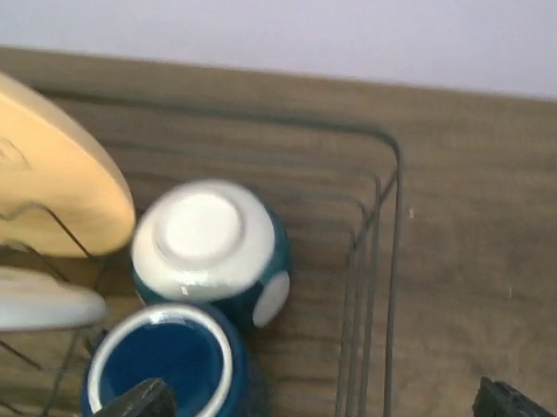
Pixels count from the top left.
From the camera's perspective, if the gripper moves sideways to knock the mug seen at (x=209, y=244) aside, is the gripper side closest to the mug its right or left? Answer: left
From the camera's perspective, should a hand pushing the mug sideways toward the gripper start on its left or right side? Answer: left
